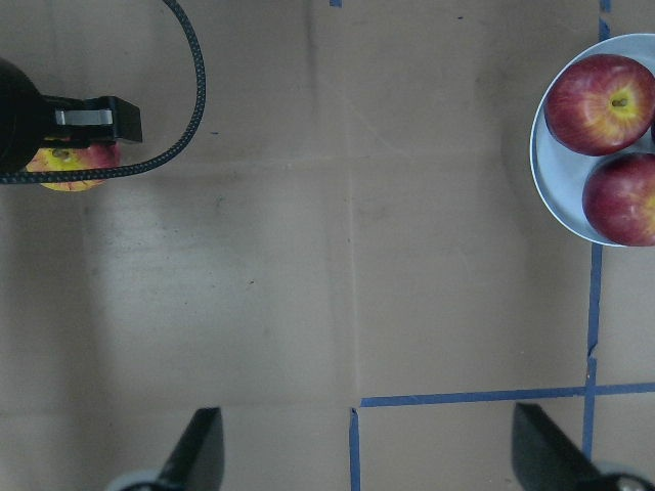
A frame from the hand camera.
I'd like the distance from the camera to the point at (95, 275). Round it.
45 centimeters

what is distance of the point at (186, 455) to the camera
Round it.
12 centimeters

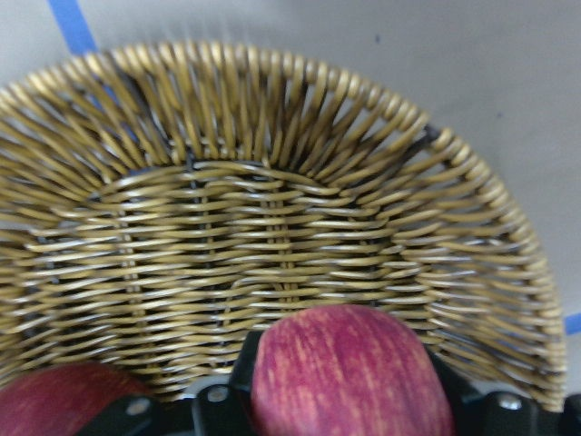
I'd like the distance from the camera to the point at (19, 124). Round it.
14 centimeters

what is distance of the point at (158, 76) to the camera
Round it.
12 centimeters

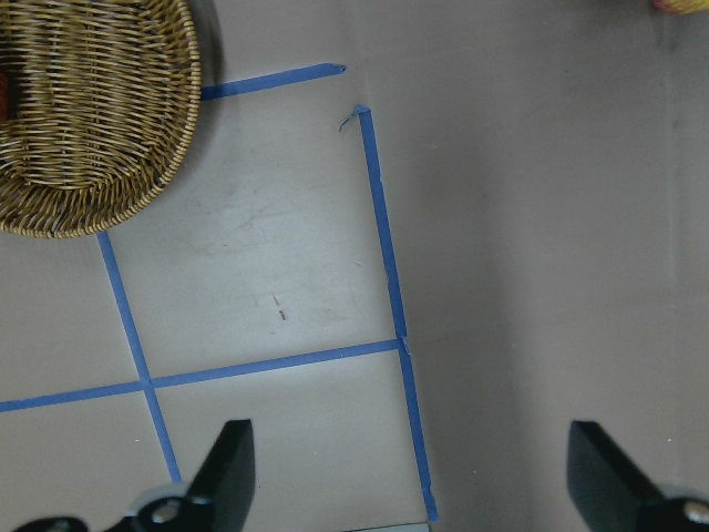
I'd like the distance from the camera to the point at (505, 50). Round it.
40 centimeters

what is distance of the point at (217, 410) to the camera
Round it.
49 centimeters

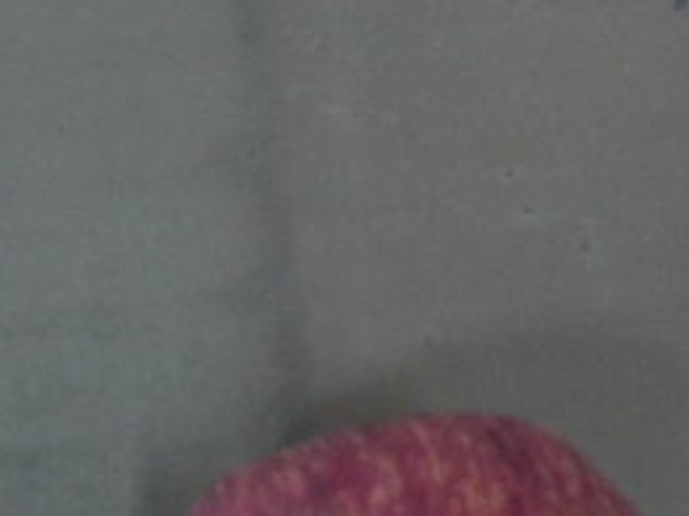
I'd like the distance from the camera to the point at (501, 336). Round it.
18 centimeters

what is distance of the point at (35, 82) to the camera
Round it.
18 centimeters

